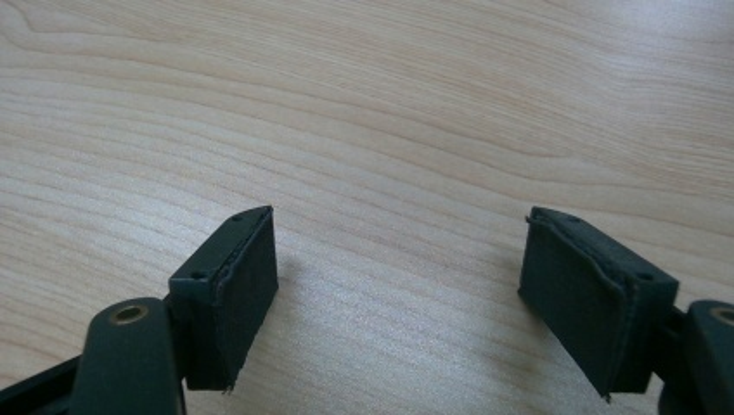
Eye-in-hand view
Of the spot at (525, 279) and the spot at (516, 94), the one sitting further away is the spot at (516, 94).
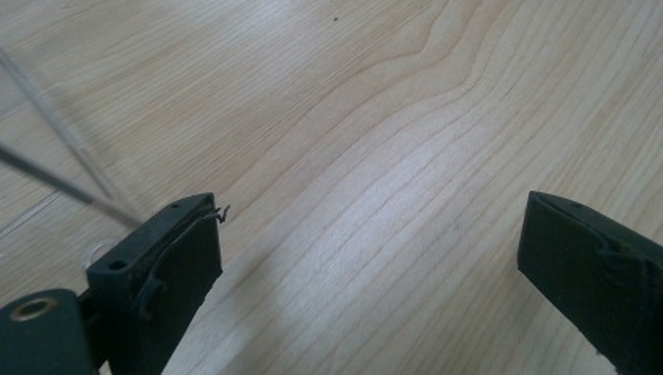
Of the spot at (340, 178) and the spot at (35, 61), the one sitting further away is the spot at (35, 61).
